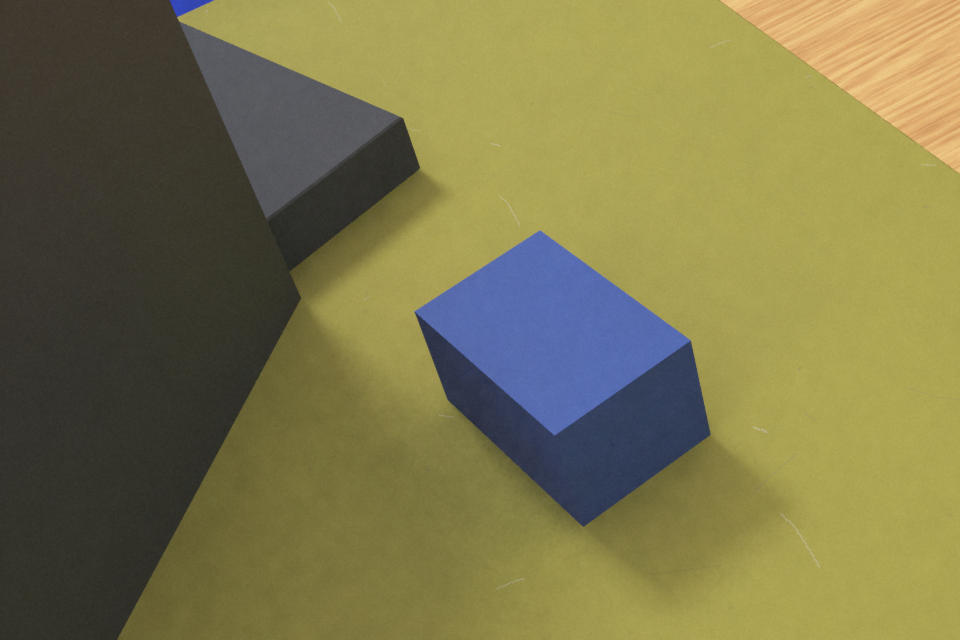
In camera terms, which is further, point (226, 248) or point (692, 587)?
point (226, 248)

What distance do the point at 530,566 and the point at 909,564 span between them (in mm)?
103

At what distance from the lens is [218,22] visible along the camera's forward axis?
700mm

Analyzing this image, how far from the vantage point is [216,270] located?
485 mm

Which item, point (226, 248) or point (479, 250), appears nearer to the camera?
point (226, 248)

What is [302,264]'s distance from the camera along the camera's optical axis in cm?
55.1

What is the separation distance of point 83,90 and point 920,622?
0.871 ft

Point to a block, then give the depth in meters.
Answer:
[566,374], 0.420 meters

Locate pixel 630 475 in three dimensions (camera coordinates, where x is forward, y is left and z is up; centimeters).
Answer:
(43.2, -4.3, -4.5)

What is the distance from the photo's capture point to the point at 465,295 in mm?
455

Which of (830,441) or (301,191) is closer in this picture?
(830,441)

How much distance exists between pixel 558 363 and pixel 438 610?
0.077 m

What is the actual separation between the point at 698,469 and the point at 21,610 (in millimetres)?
192

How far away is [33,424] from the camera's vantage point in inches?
15.92

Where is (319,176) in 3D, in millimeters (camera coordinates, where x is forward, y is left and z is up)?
(544, 58, 52)

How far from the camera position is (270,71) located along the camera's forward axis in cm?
60.6

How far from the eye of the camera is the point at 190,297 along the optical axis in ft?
1.548

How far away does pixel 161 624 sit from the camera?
0.443 m
